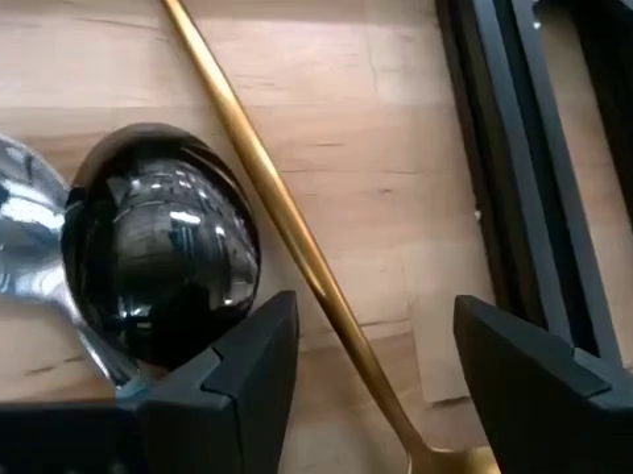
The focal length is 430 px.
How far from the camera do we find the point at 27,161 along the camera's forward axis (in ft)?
0.34

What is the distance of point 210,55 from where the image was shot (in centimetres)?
12.0

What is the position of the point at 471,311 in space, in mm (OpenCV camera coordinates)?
(34, 16, 92)

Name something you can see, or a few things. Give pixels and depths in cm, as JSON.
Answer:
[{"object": "gold handle", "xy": [298, 257], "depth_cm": 10.9}, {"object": "black frame rail", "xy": [543, 171], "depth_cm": 11.3}, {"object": "dark spoon bowl", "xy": [160, 263], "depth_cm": 9.2}]

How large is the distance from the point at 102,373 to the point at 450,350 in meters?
0.09

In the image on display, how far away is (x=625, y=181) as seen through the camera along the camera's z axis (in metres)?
0.13

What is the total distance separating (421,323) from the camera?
0.11m

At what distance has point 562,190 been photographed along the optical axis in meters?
0.11

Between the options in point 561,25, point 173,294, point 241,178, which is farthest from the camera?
point 561,25

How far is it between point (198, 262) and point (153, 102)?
51 mm

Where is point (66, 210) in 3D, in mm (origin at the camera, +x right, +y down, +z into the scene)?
(-55, -6, 98)

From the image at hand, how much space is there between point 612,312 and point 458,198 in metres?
0.06

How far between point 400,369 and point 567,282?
49mm

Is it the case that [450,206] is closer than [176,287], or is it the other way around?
[176,287]

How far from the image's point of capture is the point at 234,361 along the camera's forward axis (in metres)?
0.07

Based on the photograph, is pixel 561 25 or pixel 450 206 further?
pixel 561 25

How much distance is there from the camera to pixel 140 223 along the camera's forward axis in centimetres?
9.4

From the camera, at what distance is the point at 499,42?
12.0 centimetres
